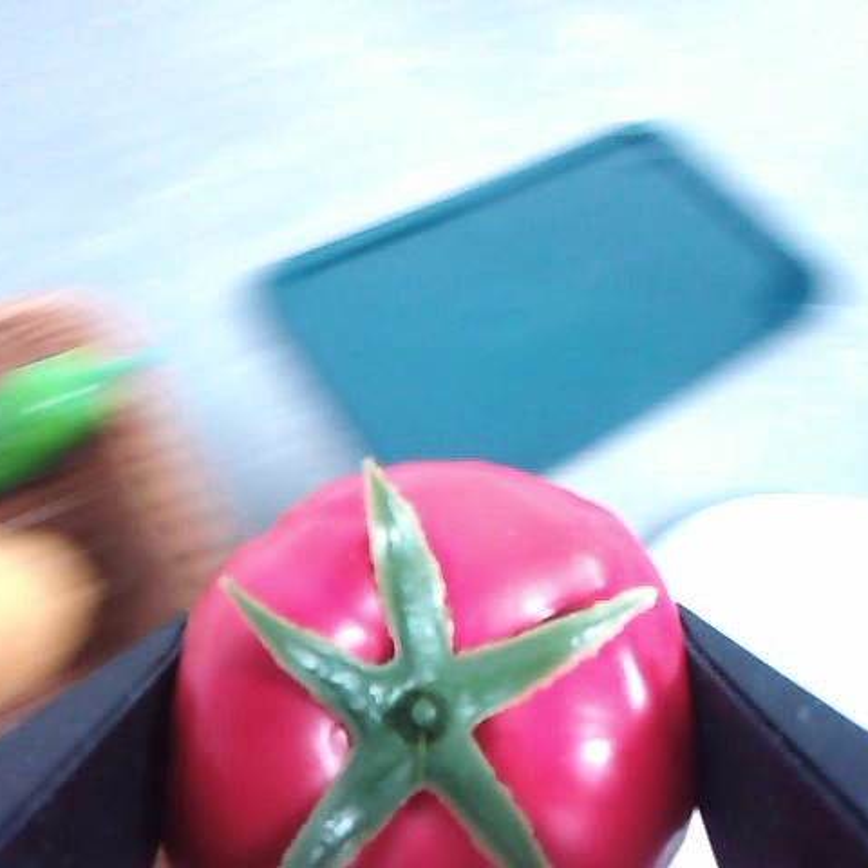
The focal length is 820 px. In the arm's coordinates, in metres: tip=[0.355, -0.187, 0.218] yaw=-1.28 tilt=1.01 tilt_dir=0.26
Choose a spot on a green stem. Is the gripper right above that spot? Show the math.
Green stem: pixel (422, 707)
Spot straight below the gripper: (441, 632)
Error right in the image ≈ -0.003 m
Error up in the image ≈ -0.017 m
Image right, in the arm's axes = (cos(yaw), sin(yaw)) = (cos(-1.28), sin(-1.28)) = (0.287, -0.958)
Image up, in the arm's axes = (-sin(yaw), cos(yaw)) = (0.958, 0.287)
Move = error right × image right + error up × image up = -0.003 × (0.287, -0.958) + (-0.017) × (0.958, 0.287) = (-0.017, -0.002) m
Goal = tip + move = (0.355, -0.187) + (-0.017, -0.002) = (0.338, -0.189) m
Length of the move = √((-0.017)² + (-0.002)²) = 0.017 m
Lined up (within 0.02 m)? 0.017 < 0.02, so yes
